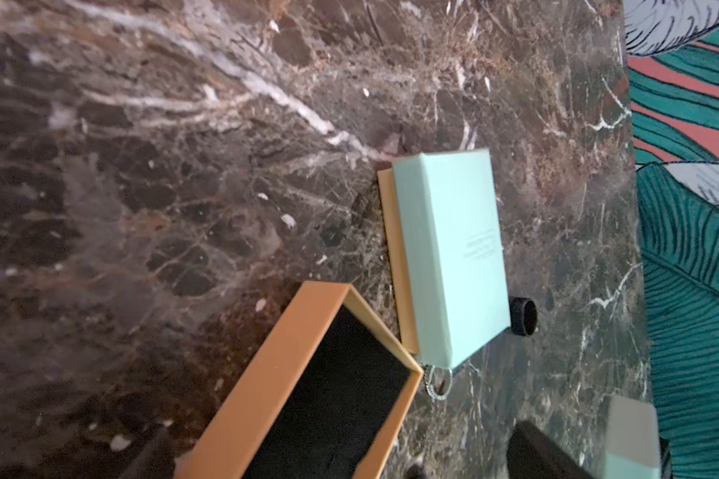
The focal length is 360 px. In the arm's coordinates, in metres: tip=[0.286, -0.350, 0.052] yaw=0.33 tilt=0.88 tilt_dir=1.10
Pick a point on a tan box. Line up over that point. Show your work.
Tan box: pixel (208, 474)
Spot straight below the gripper: (306, 424)
Gap right in the picture ≈ -0.027 m
Gap up in the picture ≈ -0.008 m
Picture right, in the arm's axes = (cos(yaw), sin(yaw)) = (cos(0.33), sin(0.33)) = (0.946, 0.324)
Picture up, in the arm's axes = (-sin(yaw), cos(yaw)) = (-0.324, 0.946)
Move = gap right × picture right + gap up × picture up = -0.027 × (0.946, 0.324) + (-0.008) × (-0.324, 0.946) = (-0.023, -0.016) m
New position = tip + move = (0.286, -0.350) + (-0.023, -0.016) = (0.263, -0.366) m
Distance to move = √((-0.023)² + (-0.016)²) = 0.028 m
Lined up to begin with (within 0.02 m)? 0.028 ≥ 0.02, so no
